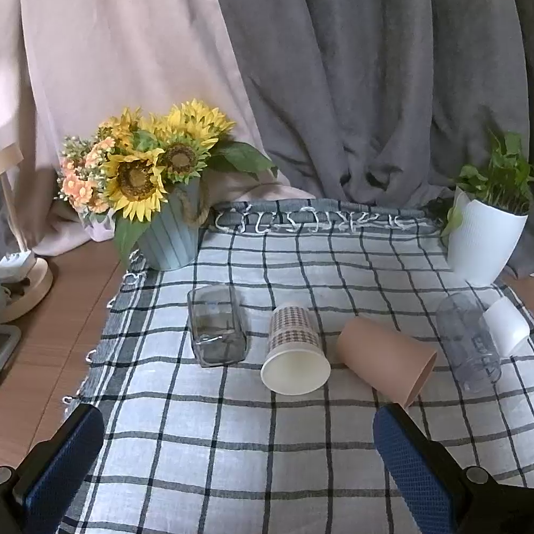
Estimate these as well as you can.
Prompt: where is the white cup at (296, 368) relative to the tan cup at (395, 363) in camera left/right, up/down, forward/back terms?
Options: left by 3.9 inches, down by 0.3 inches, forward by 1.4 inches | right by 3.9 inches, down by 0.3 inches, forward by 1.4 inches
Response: left by 3.9 inches, down by 0.3 inches, forward by 1.4 inches

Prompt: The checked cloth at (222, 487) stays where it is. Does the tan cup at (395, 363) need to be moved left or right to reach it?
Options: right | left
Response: left

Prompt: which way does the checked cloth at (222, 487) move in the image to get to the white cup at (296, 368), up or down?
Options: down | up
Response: up

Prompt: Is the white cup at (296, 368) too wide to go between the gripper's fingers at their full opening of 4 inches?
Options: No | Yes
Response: No

